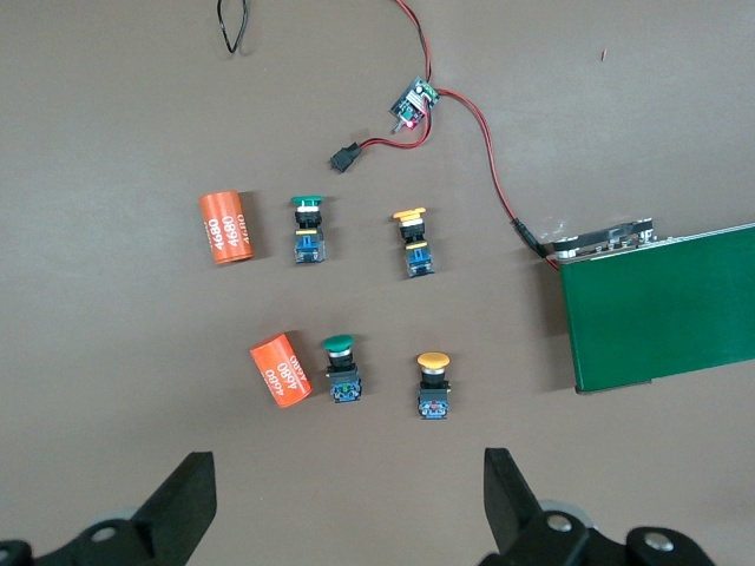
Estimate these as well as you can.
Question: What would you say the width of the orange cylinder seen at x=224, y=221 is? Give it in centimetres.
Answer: 4.5 cm wide.

